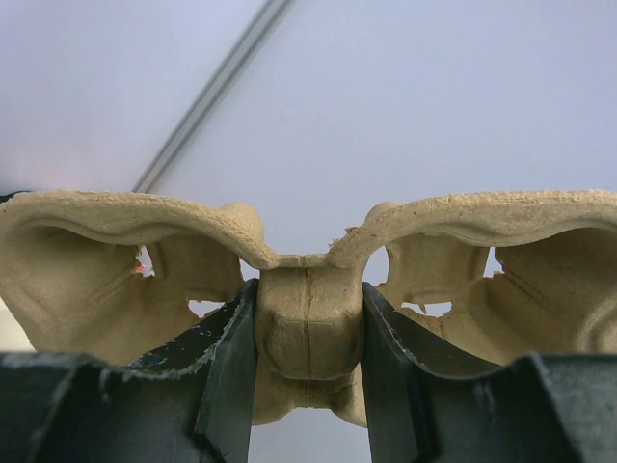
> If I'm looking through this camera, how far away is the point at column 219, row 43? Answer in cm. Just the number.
62.3
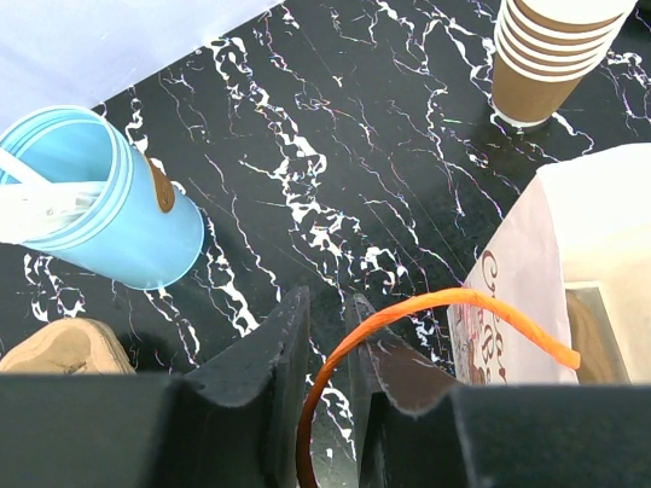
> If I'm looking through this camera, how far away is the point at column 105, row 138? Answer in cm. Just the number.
36.7
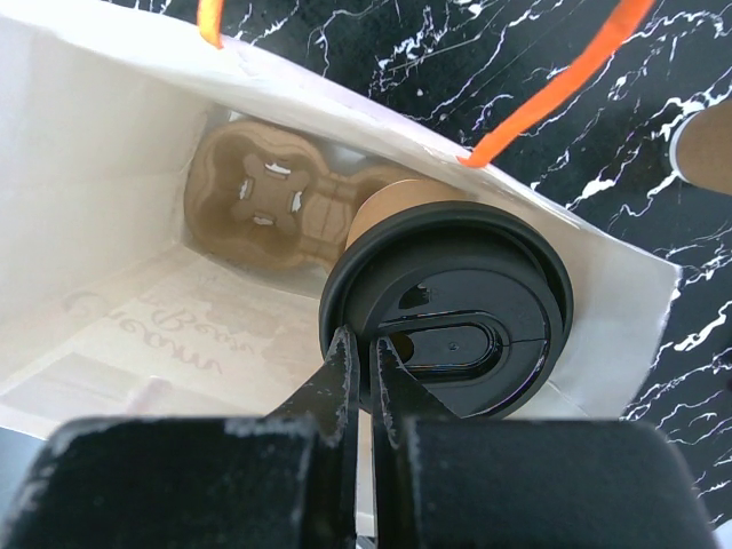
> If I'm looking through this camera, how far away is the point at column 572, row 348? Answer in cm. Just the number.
16.1
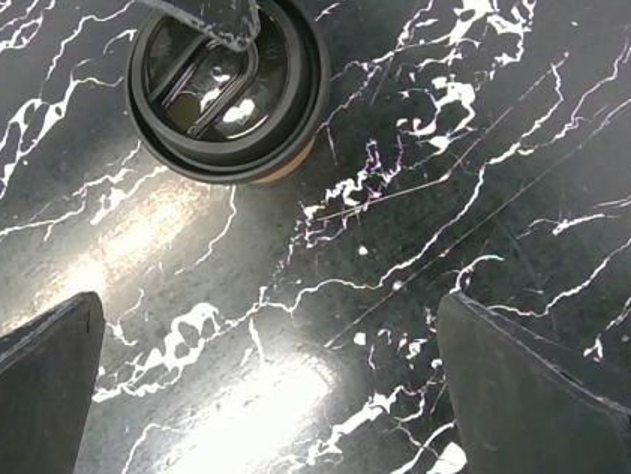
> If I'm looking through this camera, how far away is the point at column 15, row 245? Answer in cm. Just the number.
34.7
